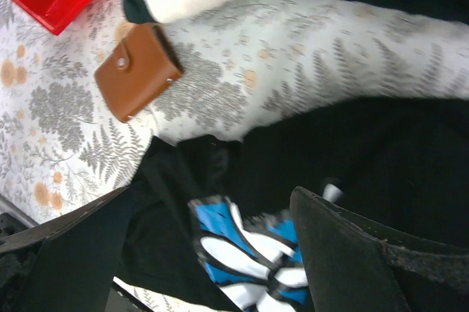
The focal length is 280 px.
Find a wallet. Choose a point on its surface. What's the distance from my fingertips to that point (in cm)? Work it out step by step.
Where the fingertips would meet: at (209, 193), depth ≈ 14.9 cm
Wallet: at (140, 69), depth ≈ 32.0 cm
Ahead = object depth − fingertip depth = 32.0 − 14.9 = 17.1 cm
Right of the fingertips ≈ -8.0 cm
Down from the fingertips ≈ -12.0 cm
Total distance = √(ahead² + right² + down²) = √(17.1² + (-8.0)² + (-12.0)²) = 22.4 cm
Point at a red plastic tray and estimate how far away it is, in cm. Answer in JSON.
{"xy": [59, 16], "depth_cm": 35.9}
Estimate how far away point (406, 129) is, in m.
0.198
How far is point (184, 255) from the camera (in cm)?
33.0
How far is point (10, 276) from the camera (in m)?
0.061
